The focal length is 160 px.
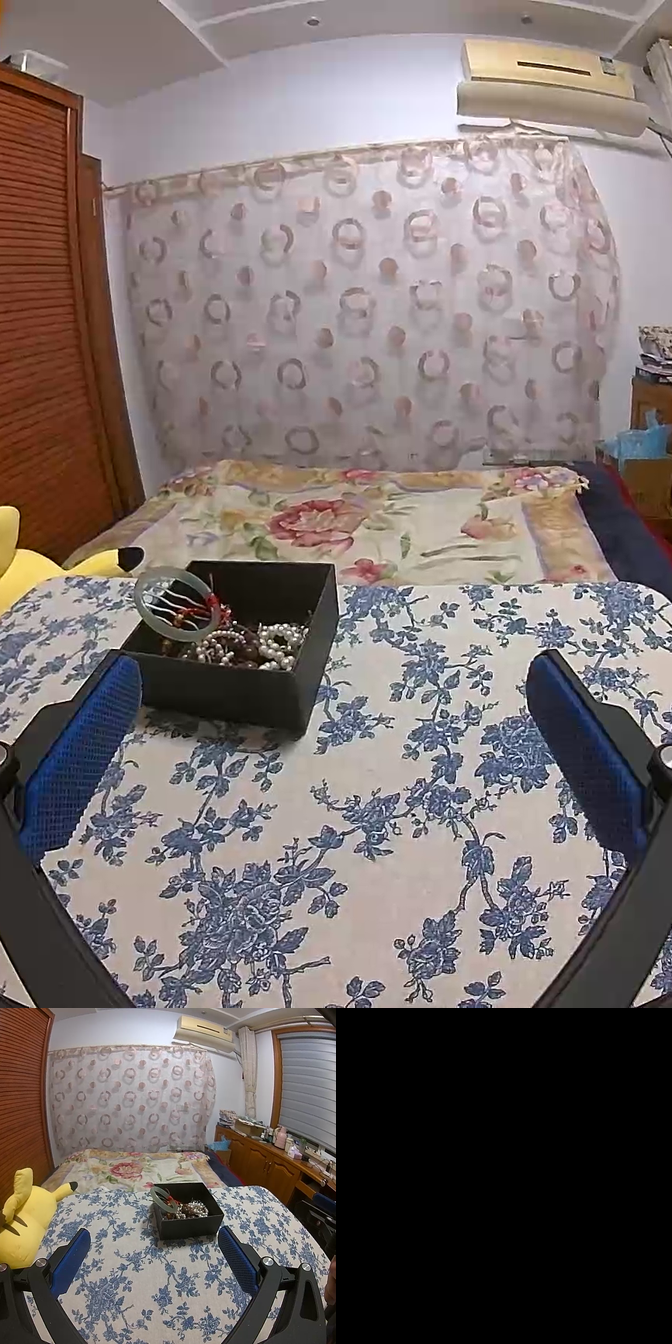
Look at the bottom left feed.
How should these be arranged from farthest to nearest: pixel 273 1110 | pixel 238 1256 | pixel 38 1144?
pixel 273 1110 → pixel 38 1144 → pixel 238 1256

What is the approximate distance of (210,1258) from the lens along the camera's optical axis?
10.43 inches

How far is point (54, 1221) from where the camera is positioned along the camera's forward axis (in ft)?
0.969

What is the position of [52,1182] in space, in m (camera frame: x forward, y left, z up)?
(0.839, 0.748, -0.034)

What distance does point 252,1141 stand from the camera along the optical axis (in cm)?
159.3

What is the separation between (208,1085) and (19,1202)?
2.387m

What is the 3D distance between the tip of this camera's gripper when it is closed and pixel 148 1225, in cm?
21.7

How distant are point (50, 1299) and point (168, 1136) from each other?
7.425ft

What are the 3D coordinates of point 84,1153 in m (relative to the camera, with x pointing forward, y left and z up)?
(1.290, 0.748, 0.216)

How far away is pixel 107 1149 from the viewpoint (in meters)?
2.075

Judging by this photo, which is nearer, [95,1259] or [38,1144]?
[95,1259]

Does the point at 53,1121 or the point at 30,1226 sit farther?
the point at 53,1121

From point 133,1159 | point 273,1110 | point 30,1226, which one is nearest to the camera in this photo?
point 30,1226

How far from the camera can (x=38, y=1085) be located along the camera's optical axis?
0.717 metres

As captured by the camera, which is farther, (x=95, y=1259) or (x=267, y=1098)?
(x=267, y=1098)

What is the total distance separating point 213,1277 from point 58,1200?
665mm

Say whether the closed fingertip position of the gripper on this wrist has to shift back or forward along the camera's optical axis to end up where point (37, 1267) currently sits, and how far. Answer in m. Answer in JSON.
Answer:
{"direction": "back", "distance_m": 0.080}

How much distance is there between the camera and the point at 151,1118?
2048mm

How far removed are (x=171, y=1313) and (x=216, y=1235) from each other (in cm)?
19.3

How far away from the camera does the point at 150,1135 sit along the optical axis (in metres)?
2.148

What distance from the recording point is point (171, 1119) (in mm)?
2107

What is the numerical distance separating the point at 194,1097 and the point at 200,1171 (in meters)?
1.295

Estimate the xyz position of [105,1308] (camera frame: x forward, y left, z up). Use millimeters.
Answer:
(159, 86, -194)

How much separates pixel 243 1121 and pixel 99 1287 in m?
1.999

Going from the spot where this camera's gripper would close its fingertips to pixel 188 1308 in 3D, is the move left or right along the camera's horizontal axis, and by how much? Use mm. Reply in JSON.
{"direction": "right", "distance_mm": 47}

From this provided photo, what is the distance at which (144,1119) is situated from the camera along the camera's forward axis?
2.030 meters

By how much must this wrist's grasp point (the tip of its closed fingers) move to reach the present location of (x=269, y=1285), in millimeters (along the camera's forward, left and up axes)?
(-80, -59, -7)
